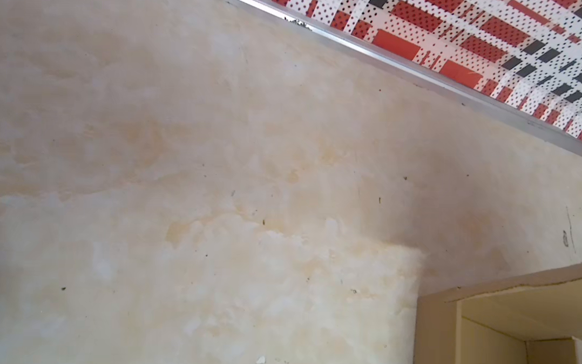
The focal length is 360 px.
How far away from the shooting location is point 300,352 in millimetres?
286

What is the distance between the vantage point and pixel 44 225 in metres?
0.25

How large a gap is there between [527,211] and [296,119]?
0.33 meters

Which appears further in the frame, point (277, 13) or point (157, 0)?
point (277, 13)

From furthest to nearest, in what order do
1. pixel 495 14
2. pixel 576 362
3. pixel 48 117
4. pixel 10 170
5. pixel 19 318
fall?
pixel 495 14, pixel 576 362, pixel 48 117, pixel 10 170, pixel 19 318

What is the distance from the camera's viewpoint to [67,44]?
0.31 metres

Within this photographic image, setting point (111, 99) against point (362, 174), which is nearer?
point (111, 99)

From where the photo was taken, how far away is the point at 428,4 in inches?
17.51

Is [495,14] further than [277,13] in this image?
Yes

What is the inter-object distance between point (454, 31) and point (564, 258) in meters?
0.31

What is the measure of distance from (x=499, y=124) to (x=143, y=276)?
48.7 centimetres

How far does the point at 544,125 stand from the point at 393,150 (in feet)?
1.16

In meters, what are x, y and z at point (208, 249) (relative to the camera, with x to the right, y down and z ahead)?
(-0.064, 0.050, 0.290)

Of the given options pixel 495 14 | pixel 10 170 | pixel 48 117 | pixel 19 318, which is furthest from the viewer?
pixel 495 14

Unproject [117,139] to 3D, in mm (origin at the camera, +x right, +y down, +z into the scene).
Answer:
(-135, -30, 295)

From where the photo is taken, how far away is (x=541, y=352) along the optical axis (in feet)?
1.17

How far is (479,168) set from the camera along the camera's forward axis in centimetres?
45.3

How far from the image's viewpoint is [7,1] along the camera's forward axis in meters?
0.30

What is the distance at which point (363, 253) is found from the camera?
342mm

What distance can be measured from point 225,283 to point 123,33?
221 millimetres

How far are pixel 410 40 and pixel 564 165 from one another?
0.30 meters

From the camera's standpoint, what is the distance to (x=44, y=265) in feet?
0.80

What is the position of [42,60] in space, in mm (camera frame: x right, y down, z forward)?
(-191, -87, 296)
